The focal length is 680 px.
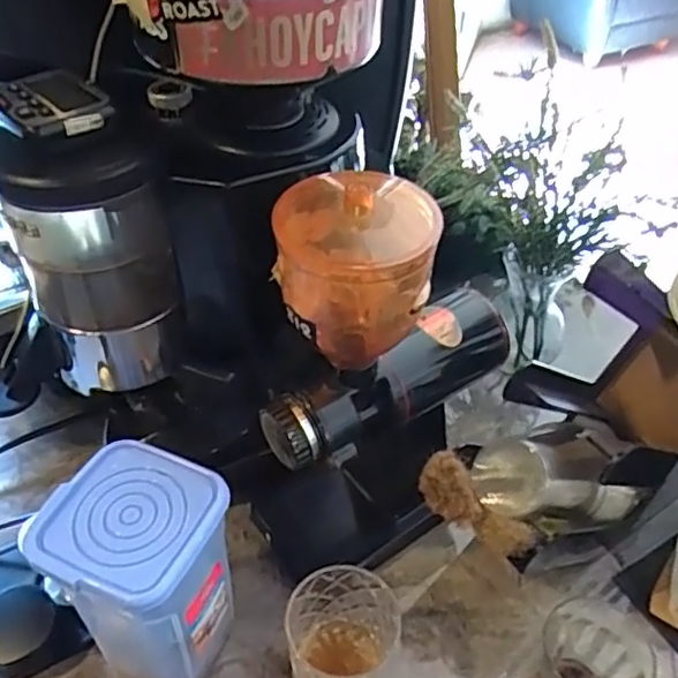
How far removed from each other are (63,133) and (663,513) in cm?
62.7

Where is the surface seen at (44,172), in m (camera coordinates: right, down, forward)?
(-0.185, -0.104, 0.424)

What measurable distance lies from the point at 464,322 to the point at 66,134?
340mm

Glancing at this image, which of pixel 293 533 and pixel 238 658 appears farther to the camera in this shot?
pixel 293 533

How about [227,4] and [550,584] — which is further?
[550,584]

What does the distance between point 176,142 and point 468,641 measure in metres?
0.470

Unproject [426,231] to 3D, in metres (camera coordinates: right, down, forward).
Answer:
(0.053, -0.065, 0.411)

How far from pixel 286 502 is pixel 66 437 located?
0.787 feet

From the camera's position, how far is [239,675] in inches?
21.80

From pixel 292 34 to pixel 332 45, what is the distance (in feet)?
0.097

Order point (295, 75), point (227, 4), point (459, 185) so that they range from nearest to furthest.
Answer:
point (227, 4), point (295, 75), point (459, 185)

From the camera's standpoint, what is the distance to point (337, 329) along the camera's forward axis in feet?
1.542

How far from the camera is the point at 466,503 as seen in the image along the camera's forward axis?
1.662 feet

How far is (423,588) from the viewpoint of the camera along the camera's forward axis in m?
0.612

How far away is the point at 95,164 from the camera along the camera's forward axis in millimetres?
425

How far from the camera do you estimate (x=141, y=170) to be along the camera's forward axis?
0.451m

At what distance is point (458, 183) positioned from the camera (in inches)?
31.59

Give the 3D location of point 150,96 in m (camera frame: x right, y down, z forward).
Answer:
(-0.140, -0.181, 0.504)

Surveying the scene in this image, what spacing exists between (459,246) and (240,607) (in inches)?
20.94

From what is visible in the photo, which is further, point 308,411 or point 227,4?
point 308,411

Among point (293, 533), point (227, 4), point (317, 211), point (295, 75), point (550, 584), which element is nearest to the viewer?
point (227, 4)

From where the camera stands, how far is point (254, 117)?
0.503 metres

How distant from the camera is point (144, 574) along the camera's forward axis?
1.366ft
